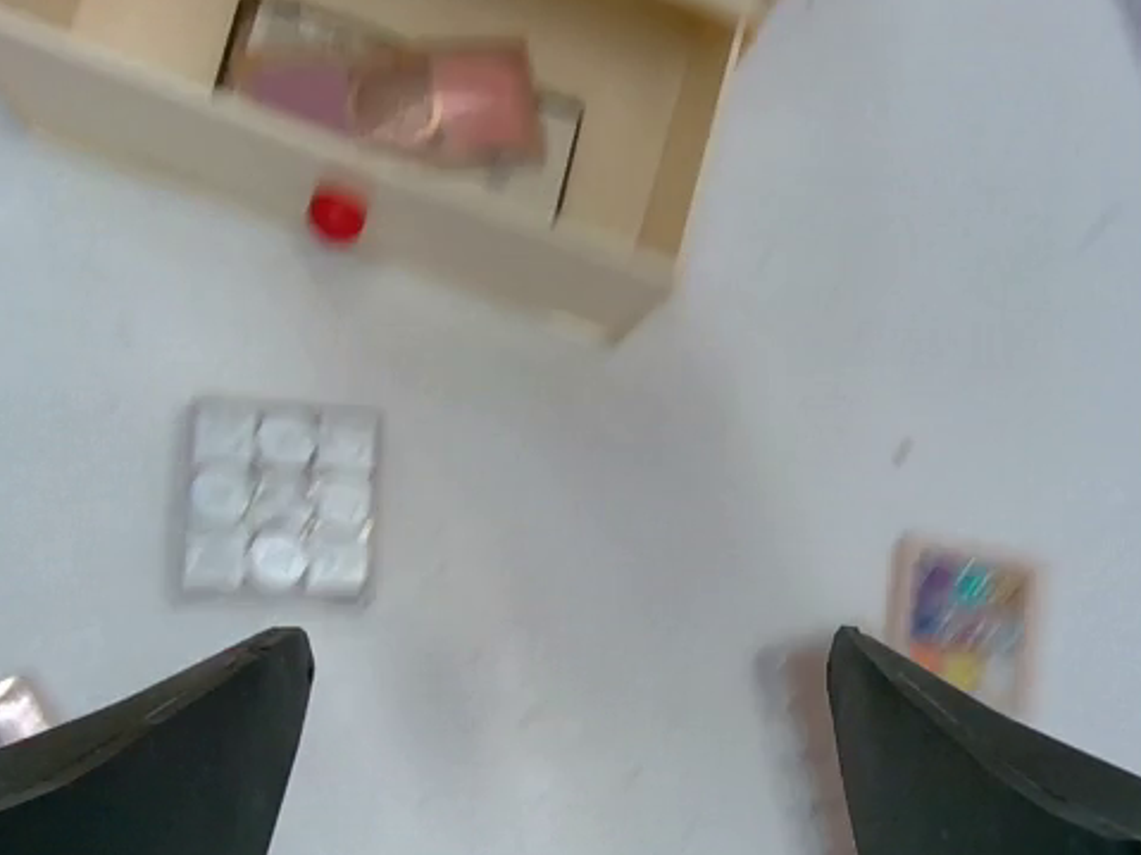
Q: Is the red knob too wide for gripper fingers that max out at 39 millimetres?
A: nope
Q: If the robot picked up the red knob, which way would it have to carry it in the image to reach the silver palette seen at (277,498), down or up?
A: down
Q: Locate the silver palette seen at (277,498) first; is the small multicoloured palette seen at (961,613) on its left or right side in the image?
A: right
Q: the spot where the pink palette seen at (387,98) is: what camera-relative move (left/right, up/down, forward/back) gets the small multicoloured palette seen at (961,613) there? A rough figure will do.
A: left: 228 millimetres / up: 183 millimetres / back: 77 millimetres
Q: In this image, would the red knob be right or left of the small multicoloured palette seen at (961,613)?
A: left
